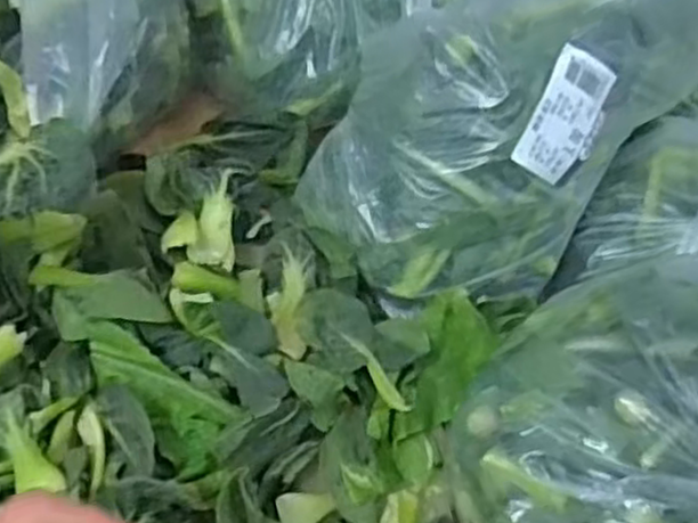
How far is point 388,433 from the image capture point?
14.54 inches

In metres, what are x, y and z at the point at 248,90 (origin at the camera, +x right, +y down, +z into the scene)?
(-0.057, -0.098, 0.499)

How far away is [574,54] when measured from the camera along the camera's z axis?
0.369 metres

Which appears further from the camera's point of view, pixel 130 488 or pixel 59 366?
pixel 59 366

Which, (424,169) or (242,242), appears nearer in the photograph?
(424,169)

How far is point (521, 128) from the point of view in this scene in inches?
14.46

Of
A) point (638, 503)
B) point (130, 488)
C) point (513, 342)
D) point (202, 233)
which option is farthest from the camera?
point (202, 233)

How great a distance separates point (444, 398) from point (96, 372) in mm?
153

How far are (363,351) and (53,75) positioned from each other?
17.2cm

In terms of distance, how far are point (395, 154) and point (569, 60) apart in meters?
0.086

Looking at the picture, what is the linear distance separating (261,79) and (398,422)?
221 mm

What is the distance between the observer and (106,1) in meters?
0.385

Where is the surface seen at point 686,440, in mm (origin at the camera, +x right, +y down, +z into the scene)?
(123, 65, 306)

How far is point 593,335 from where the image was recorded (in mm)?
341

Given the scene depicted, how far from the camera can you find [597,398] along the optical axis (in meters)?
0.327

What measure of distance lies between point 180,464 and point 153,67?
21.4 centimetres

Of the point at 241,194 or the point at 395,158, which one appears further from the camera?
the point at 241,194

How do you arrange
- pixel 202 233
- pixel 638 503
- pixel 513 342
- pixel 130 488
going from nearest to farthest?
pixel 638 503 → pixel 130 488 → pixel 513 342 → pixel 202 233

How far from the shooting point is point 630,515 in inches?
11.51

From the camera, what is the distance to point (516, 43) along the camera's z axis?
373mm

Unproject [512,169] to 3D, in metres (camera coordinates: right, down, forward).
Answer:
(0.072, -0.040, 0.372)

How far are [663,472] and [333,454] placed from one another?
13.6 cm

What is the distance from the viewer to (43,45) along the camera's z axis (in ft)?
1.199
